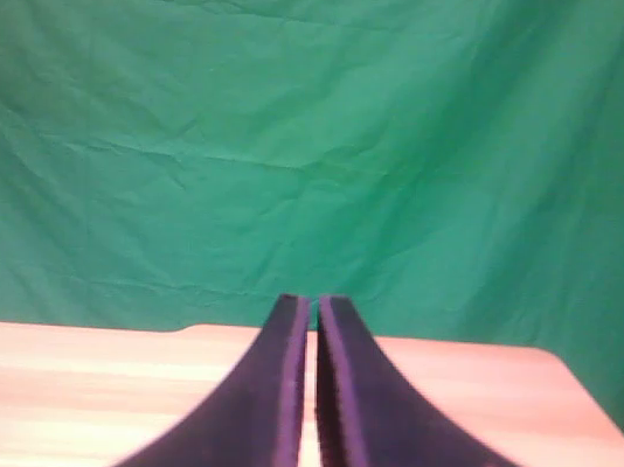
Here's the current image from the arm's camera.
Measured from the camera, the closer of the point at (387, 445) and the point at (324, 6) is the point at (387, 445).
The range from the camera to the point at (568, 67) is 87.9 cm.
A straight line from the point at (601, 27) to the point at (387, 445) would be 95.6 cm long.
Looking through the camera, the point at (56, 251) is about 95.7 cm away.
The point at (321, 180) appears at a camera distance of 94.9 cm.
